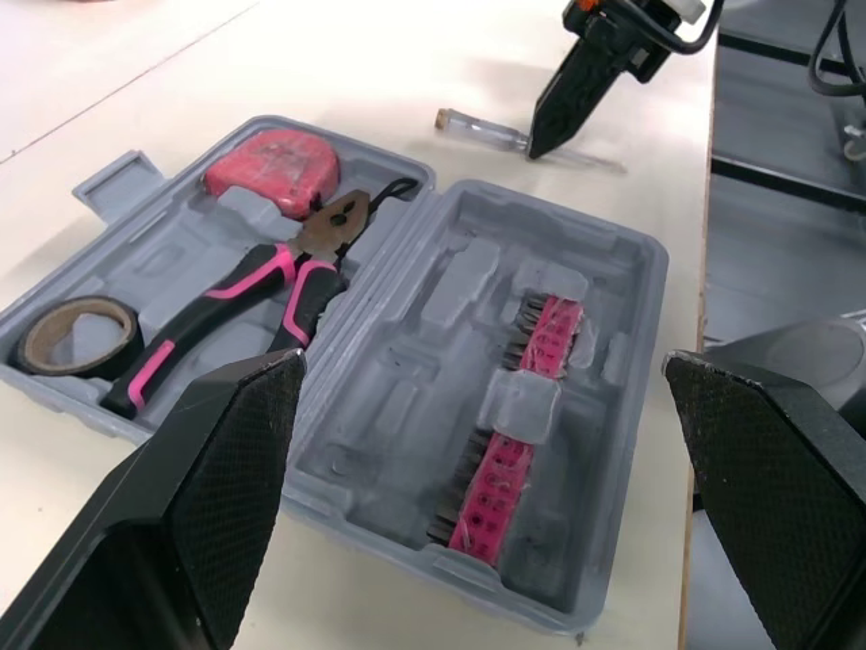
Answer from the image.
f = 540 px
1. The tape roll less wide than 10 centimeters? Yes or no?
yes
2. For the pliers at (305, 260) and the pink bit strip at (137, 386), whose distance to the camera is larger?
pliers
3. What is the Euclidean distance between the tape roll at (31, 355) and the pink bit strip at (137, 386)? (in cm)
5.0
